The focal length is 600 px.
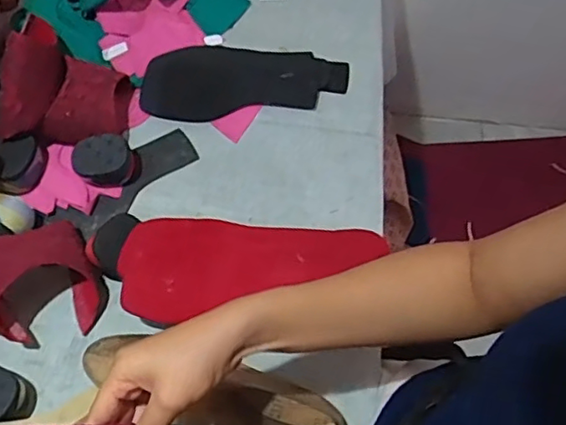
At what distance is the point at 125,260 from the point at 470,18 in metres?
1.17

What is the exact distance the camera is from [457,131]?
5.476 ft

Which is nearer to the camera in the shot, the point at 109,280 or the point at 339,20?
the point at 109,280

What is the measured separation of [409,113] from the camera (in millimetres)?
1666

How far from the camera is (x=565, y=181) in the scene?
5.168ft

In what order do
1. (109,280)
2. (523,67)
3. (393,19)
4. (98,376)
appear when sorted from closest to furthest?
(98,376) → (109,280) → (393,19) → (523,67)

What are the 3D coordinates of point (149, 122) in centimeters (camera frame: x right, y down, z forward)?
(-15.7, -10.5, 70.4)

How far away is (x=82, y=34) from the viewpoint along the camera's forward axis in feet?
2.38

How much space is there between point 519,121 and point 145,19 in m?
1.25

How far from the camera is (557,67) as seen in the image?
1580 millimetres

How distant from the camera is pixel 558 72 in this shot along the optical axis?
1.60m

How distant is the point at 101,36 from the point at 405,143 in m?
1.04

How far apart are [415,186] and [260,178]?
3.086 feet

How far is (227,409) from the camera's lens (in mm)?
503

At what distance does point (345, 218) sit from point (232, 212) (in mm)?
125

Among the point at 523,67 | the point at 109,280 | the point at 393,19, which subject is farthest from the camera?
the point at 523,67

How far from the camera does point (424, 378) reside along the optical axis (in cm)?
51.5

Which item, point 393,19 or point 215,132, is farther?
point 393,19

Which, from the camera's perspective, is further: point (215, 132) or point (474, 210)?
point (474, 210)

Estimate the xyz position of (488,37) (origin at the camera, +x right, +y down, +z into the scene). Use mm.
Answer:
(501, -427, 1500)

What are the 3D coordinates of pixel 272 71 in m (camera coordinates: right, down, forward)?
(-0.014, -0.173, 0.748)

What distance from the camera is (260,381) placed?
0.51m

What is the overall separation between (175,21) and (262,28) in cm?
11.1
